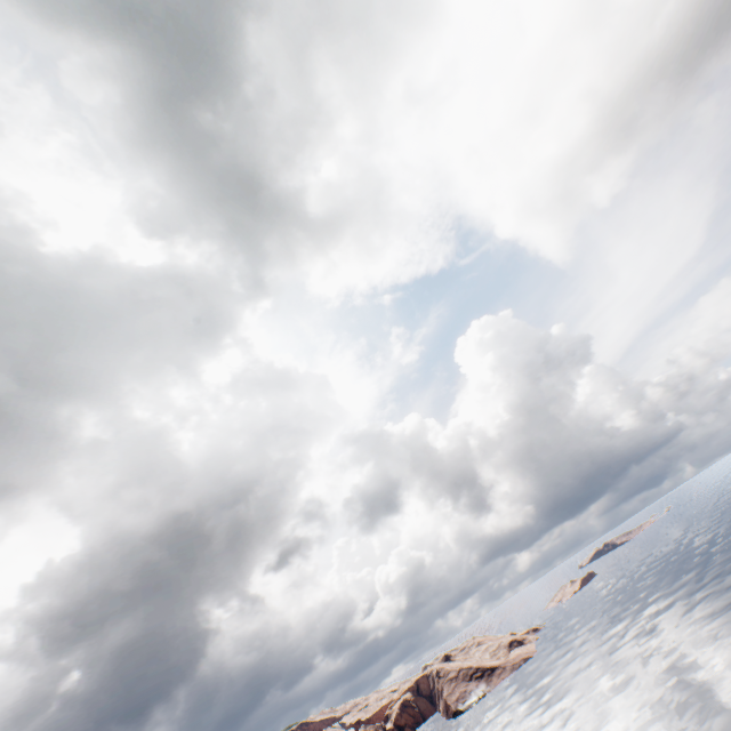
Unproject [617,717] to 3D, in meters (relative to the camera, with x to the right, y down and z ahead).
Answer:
(32.39, 45.31, 47.00)

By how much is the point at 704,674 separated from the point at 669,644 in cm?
1578

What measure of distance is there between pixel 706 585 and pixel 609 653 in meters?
22.9

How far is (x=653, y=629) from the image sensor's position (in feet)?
217

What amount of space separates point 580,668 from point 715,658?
34523 mm

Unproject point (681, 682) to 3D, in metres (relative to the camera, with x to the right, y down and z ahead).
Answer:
(39.10, 39.24, 45.25)

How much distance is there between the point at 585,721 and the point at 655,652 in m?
16.4

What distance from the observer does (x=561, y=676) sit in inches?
2913

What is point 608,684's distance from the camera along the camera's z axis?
5747 cm

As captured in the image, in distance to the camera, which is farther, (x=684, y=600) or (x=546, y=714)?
(x=684, y=600)

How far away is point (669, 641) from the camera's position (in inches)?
2275

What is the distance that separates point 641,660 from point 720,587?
21.8 m

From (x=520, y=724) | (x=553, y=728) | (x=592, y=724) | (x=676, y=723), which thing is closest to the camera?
(x=676, y=723)

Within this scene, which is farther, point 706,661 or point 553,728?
point 553,728

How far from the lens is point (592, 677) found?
209 feet

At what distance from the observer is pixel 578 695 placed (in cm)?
6084

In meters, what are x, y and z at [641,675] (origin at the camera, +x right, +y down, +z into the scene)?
(40.26, 45.26, 53.34)

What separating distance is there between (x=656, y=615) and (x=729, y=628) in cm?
2741

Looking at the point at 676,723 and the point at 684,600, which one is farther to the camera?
the point at 684,600

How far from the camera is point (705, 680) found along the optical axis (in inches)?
1676

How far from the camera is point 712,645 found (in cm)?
4844

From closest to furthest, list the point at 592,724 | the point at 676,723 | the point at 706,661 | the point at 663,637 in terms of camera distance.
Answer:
the point at 676,723
the point at 706,661
the point at 592,724
the point at 663,637

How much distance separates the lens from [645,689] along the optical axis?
4909 centimetres
